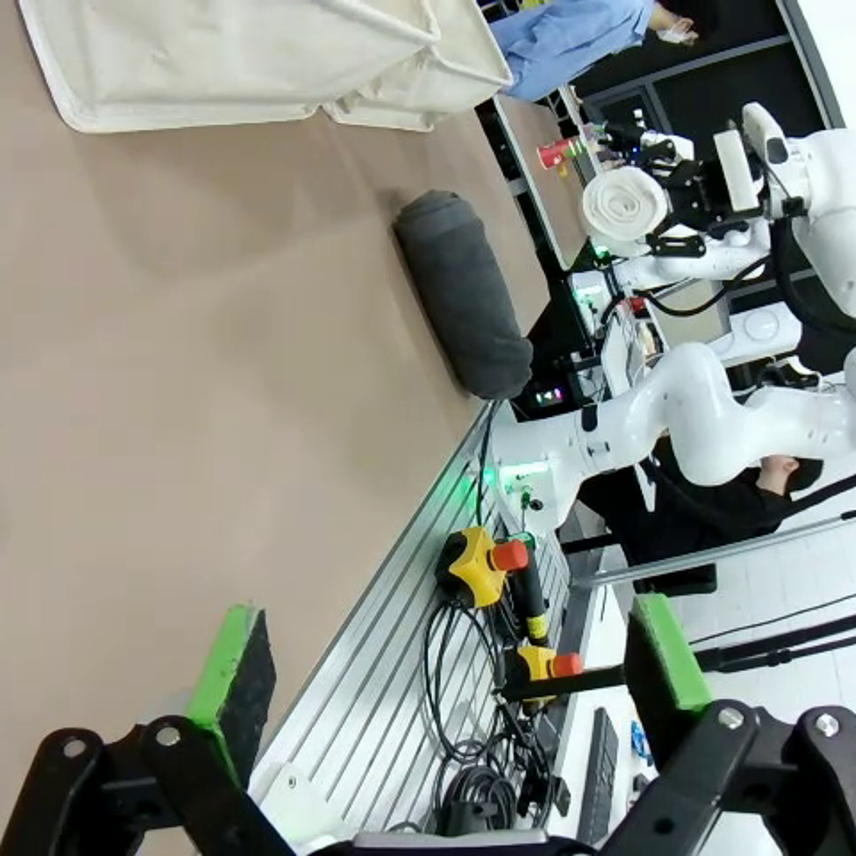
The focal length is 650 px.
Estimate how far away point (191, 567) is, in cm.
29.1
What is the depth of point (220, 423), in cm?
33.4
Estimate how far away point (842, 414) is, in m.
0.772
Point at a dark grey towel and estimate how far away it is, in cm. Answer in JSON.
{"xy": [453, 268], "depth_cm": 58.2}
